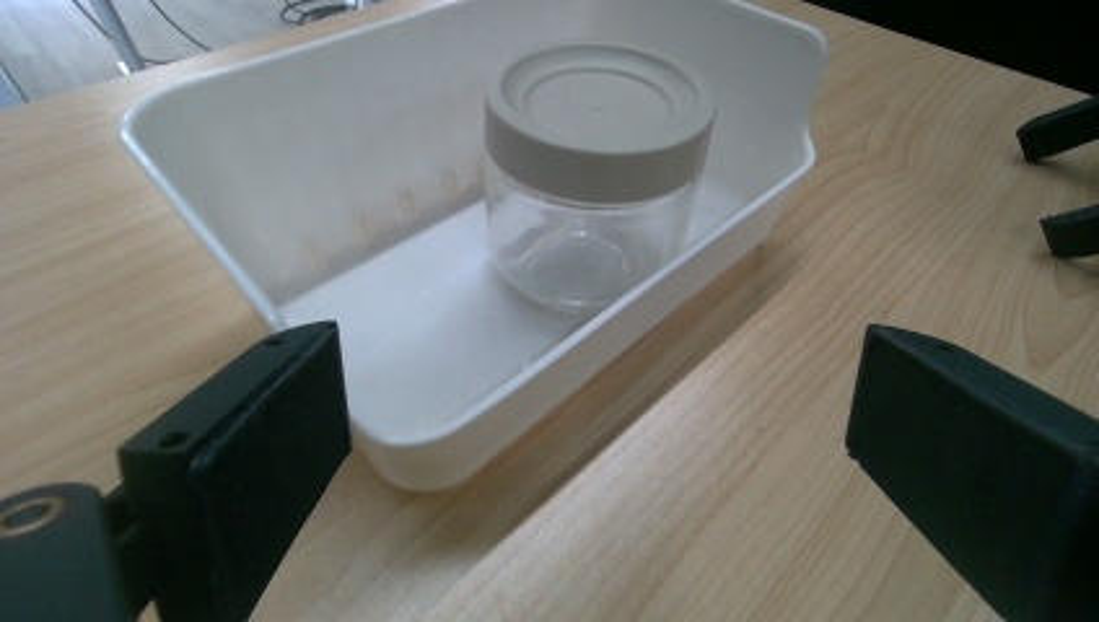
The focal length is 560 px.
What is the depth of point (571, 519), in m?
0.185
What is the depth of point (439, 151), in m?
0.267
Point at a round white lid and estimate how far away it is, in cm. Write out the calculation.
Location: (600, 110)
Opposite edges: (485, 110), (709, 135)
Size in the image = sqrt((709 - 485)^2 + (135 - 110)^2) = 225 px
Physical size: about 7.1 cm
Depth = focal length * physical size / size in the image = 560 * 7.1 / 225 = 17.7 cm
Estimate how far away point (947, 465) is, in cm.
7.6
